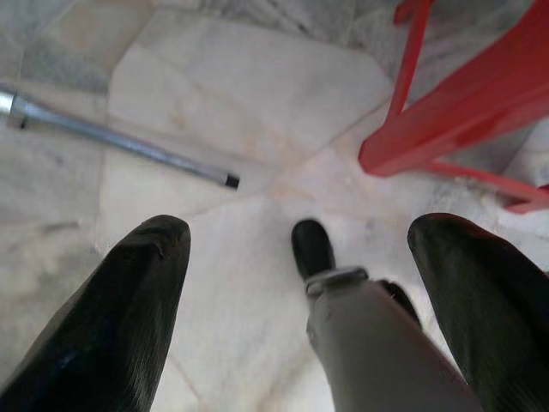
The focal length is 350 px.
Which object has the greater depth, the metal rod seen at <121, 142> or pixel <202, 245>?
pixel <202, 245>
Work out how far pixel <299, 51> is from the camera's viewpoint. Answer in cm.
about 64.6 cm
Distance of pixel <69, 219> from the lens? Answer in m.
about 0.633 m
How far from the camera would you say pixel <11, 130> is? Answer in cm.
about 63.0 cm
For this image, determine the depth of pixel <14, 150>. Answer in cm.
about 63.1 cm
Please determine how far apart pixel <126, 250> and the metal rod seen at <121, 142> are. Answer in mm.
about 438 mm
